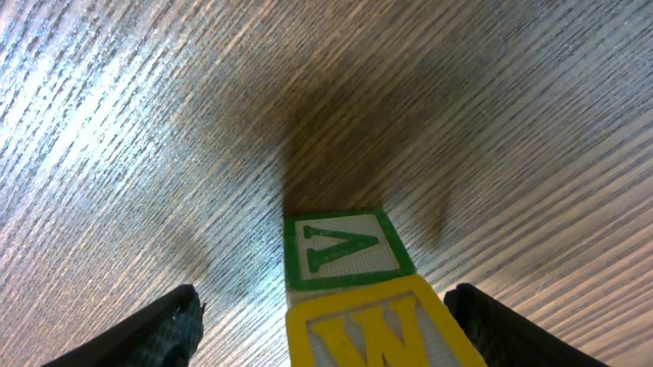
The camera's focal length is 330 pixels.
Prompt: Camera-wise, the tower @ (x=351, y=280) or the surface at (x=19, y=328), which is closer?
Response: the tower @ (x=351, y=280)

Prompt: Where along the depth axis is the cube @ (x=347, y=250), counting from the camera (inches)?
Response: ~3.2 in

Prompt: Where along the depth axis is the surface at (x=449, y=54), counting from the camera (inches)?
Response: ~3.1 in

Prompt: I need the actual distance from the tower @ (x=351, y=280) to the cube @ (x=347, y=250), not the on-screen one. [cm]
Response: ~1.1 cm

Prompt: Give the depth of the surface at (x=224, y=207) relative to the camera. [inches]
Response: ~3.7 in

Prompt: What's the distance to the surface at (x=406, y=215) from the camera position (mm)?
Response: ~101 mm

